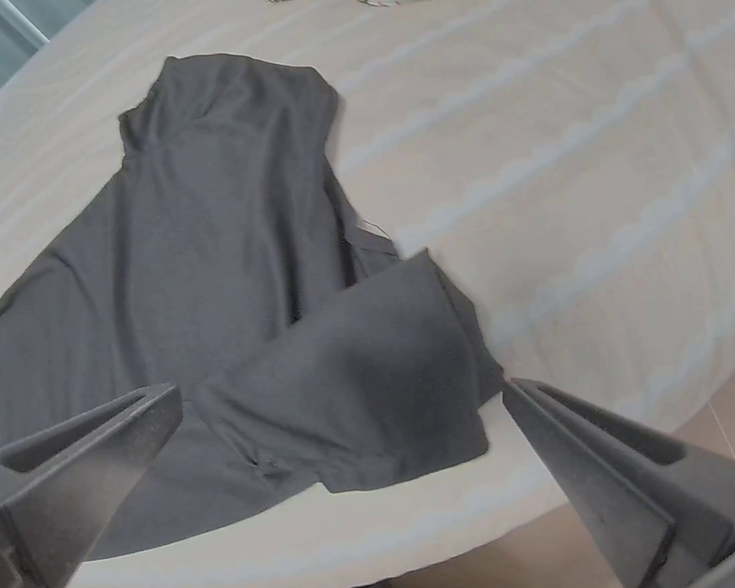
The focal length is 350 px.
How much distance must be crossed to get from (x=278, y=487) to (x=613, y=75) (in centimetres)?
36.4

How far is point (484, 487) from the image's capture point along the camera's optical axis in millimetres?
177

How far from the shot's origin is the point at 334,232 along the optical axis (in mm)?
222

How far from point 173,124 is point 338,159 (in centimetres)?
20.5

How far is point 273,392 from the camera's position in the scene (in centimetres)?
20.1

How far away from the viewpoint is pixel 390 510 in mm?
183

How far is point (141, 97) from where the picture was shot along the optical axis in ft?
1.153

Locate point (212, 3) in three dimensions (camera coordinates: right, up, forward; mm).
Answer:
(-235, 435, 382)

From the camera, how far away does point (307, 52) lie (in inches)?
11.40

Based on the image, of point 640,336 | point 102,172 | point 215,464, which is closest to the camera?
point 640,336

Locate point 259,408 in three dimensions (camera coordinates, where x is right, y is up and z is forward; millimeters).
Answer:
(-62, -69, 200)

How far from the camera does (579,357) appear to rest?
0.588 feet

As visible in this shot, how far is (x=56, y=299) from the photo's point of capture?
286 mm

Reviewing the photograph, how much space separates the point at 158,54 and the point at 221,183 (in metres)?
0.327

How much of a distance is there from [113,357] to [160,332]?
0.055 metres

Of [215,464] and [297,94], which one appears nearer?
[215,464]

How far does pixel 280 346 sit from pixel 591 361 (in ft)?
0.570

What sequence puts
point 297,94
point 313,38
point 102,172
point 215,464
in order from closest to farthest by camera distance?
point 215,464
point 297,94
point 313,38
point 102,172

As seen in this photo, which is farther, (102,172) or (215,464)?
(102,172)

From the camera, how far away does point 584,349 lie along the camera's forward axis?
0.589 ft

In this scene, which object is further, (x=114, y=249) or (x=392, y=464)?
(x=114, y=249)

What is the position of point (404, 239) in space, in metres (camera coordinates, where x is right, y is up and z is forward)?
(0.024, 0.034, 0.222)

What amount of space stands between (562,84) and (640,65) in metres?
0.075
